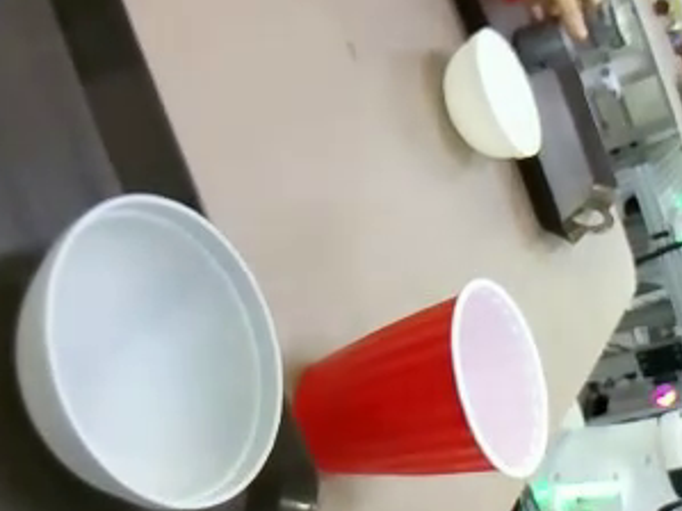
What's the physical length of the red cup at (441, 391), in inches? ~5.0 inches
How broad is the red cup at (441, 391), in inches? ~3.0 inches
